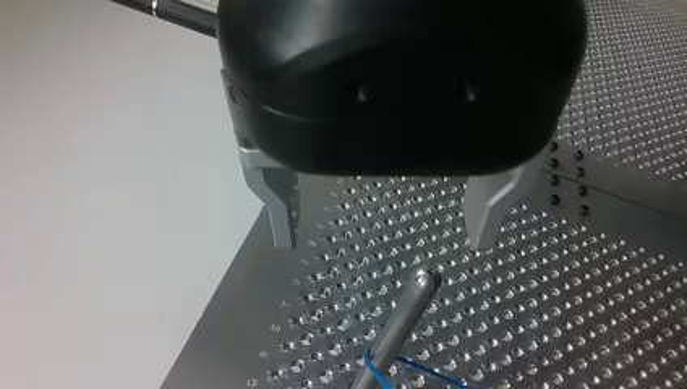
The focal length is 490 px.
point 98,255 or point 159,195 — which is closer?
point 98,255

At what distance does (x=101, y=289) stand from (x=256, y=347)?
112mm

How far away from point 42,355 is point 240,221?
0.524ft

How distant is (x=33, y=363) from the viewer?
0.292 metres

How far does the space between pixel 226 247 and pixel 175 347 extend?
8.6 centimetres

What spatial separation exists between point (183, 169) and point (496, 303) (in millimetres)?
282

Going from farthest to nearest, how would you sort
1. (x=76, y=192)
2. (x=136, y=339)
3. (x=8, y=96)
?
(x=8, y=96) > (x=76, y=192) > (x=136, y=339)

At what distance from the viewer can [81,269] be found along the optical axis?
338 mm

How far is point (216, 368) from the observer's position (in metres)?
0.310

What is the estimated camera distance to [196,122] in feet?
1.534

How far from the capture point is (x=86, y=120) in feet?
1.430

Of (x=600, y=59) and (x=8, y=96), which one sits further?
(x=600, y=59)

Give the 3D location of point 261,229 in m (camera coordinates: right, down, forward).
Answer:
(-0.069, 0.015, 0.390)

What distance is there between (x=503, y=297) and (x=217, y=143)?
0.283m

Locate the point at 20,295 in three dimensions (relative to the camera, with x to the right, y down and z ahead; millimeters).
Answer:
(-212, 55, 317)

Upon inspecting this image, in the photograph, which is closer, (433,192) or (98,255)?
(98,255)

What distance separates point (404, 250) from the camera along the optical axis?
408 millimetres

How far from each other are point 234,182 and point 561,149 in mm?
366

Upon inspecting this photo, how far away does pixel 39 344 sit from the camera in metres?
0.300

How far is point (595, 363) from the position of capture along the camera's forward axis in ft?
1.232

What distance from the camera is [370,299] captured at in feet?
1.213

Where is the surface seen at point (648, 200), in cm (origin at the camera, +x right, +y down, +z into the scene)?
(32.2, -1.0, 53.1)

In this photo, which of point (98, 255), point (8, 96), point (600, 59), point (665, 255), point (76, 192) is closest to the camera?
point (98, 255)
